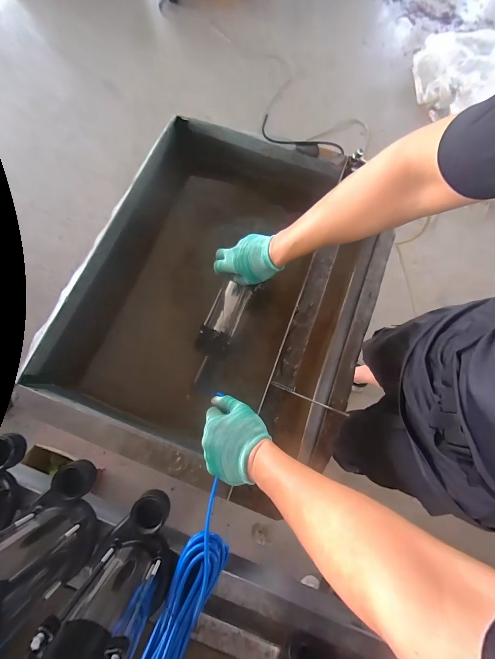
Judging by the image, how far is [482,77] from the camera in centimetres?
160.0

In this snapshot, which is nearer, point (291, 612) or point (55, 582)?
point (55, 582)

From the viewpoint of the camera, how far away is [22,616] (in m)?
0.31

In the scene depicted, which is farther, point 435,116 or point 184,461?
point 435,116

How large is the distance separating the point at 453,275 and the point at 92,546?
1790mm

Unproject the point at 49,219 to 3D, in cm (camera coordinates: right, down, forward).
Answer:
(-103.1, -57.4, 134.6)

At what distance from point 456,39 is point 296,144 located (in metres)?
2.12

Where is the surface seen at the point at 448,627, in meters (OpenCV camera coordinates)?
(0.117, 0.173, 0.151)

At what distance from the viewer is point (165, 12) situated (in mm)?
1644

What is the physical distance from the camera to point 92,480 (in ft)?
1.39

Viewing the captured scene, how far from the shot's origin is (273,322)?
61.5 centimetres

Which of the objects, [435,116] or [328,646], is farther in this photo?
[435,116]

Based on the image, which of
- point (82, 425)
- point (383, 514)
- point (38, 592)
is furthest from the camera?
point (82, 425)

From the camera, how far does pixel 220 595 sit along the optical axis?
0.41 m

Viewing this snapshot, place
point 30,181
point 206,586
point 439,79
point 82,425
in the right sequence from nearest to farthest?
1. point 206,586
2. point 82,425
3. point 30,181
4. point 439,79

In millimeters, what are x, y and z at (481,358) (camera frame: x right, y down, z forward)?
(267, 33, 296)

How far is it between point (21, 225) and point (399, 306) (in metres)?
1.90

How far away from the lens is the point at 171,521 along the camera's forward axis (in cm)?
97.6

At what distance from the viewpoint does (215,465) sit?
0.39 meters

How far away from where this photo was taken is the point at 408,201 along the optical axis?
320mm

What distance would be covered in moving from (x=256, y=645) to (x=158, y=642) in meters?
0.15

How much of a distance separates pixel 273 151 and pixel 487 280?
4.637 feet

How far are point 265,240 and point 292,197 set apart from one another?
0.29m
